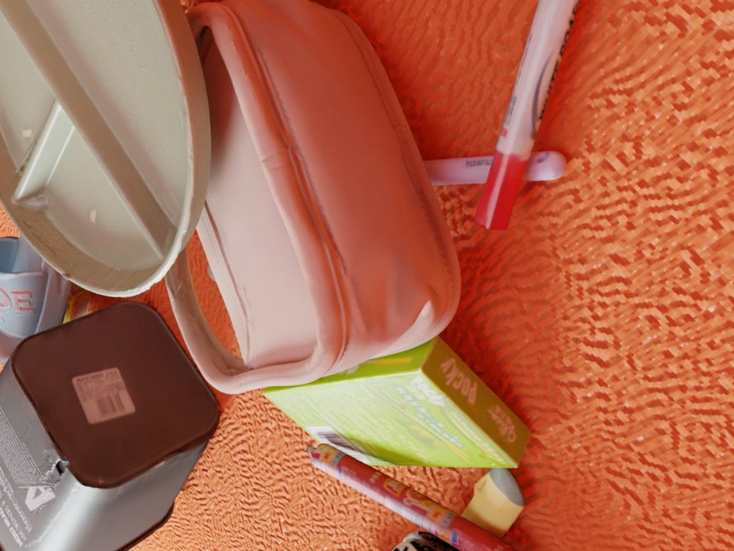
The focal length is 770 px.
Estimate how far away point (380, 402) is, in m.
0.448
